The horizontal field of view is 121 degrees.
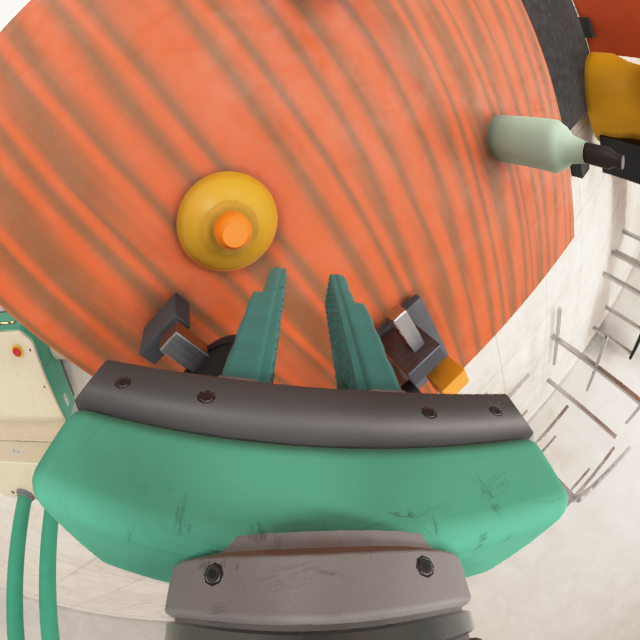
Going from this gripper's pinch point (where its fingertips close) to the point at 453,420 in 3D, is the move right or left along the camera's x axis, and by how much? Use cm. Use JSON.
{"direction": "right", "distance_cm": 4.6}

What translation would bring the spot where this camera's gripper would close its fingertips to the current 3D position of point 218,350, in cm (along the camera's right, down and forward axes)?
(-6.7, 4.6, 1.3)

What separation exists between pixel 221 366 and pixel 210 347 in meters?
0.030

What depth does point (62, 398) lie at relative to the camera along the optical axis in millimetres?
776

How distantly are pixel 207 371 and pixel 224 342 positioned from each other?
25 mm

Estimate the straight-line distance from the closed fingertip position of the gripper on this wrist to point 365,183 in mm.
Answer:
146

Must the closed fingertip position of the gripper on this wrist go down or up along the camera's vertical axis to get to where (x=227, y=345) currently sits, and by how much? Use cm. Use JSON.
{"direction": "down", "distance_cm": 4.1}

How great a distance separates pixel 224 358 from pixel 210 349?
0.024 metres

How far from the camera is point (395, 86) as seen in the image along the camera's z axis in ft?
0.774

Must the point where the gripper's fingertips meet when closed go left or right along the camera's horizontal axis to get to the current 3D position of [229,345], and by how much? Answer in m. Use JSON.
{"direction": "left", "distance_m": 0.057}

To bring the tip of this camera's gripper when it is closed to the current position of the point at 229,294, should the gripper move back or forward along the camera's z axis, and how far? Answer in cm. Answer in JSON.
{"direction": "forward", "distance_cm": 7.6}

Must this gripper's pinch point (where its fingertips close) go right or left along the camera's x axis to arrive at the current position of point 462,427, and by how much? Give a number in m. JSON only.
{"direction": "right", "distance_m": 0.048}

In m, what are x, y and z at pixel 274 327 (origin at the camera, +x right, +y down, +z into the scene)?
(-0.019, 0.003, 0.128)

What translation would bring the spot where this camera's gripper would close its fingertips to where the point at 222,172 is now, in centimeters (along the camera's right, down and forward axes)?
(-6.9, -9.7, 1.0)

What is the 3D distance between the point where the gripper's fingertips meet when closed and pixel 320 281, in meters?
0.111

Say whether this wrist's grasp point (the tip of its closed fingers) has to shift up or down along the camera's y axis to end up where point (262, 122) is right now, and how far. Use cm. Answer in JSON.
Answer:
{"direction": "up", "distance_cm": 14.4}

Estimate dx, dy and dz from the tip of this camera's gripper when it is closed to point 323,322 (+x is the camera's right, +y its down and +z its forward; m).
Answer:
(0.013, 0.025, 0.136)

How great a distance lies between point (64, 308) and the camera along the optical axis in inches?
8.49

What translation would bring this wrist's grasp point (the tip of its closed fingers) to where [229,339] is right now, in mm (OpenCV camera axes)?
(-57, 37, 9)

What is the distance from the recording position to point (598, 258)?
2405 mm
